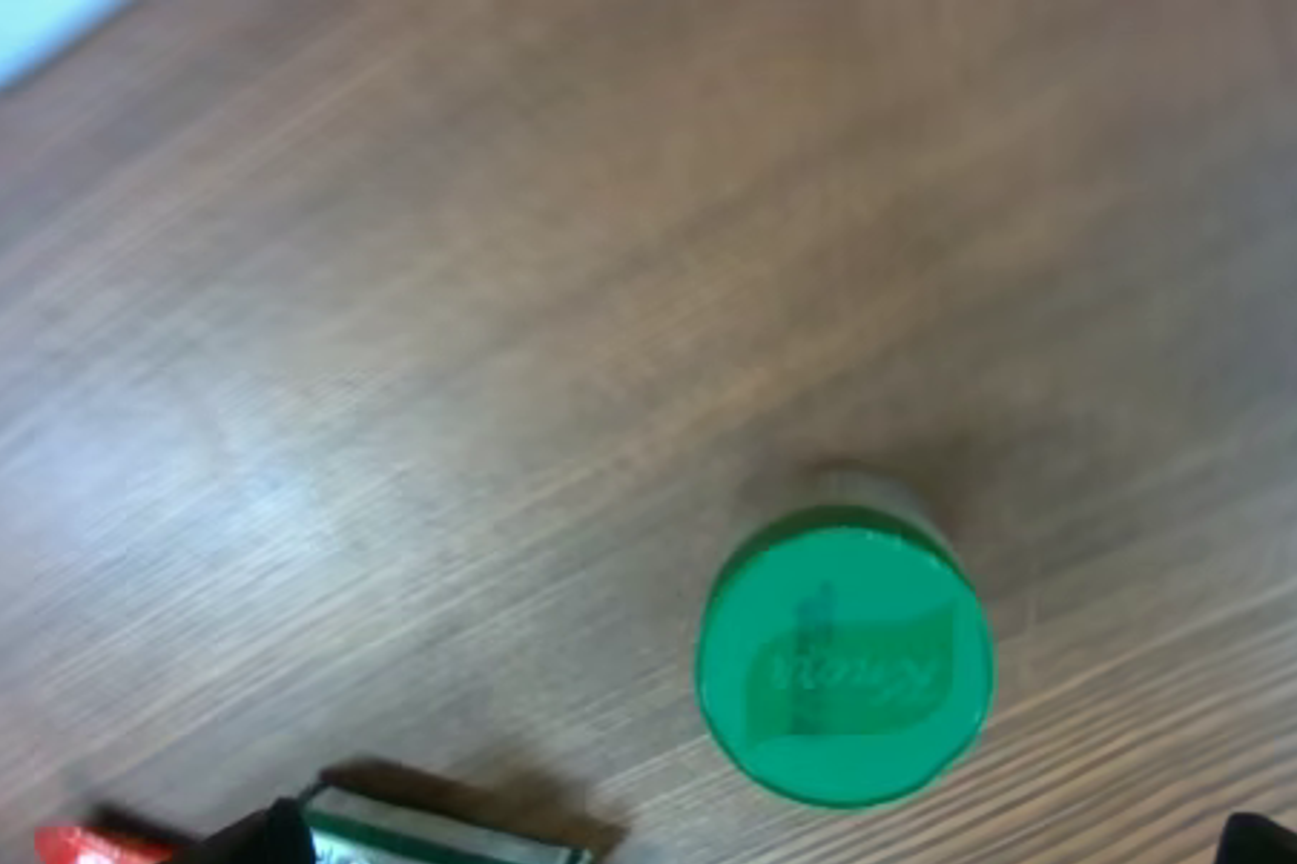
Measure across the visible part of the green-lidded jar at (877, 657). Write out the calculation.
Actual size ≈ 6.2 cm
Endpoints: (695, 657), (991, 657)
Size in pixels = 991 - 695 = 296 px
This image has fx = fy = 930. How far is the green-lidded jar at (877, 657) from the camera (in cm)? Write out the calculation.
Depth = focal length · actual size / size in pixels = 930 · 6.2 / 296 = 19.5 cm
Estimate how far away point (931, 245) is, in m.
0.265
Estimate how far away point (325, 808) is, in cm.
29.2
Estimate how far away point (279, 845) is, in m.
0.089
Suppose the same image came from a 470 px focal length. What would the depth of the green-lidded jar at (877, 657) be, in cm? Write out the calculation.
Depth = focal length · actual size / size in pixels = 470 · 6.2 / 296 = 9.8 cm
